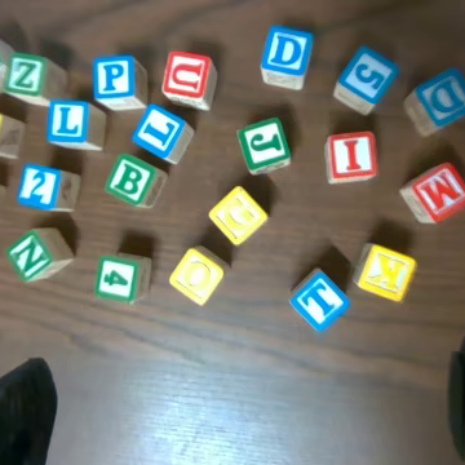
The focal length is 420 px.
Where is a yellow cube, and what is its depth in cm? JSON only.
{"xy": [196, 277], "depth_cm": 29.3}
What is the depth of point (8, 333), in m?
0.342
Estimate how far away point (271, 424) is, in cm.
31.8
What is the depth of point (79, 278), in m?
0.334
